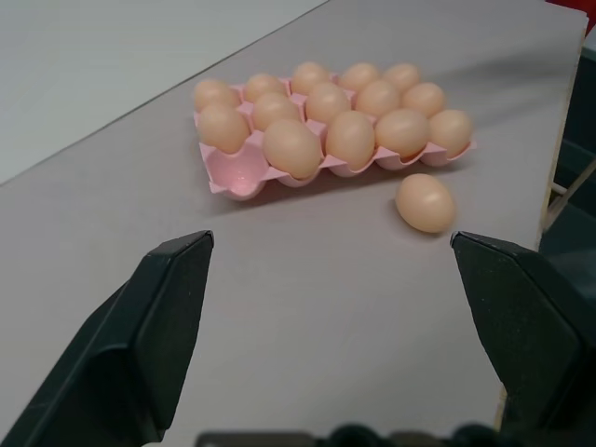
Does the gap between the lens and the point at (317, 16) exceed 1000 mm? No
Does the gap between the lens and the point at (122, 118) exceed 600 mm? No
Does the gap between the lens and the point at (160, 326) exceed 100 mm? No
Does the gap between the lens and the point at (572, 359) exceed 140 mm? No
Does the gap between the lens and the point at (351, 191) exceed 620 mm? No
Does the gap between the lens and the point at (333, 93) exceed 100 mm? Yes
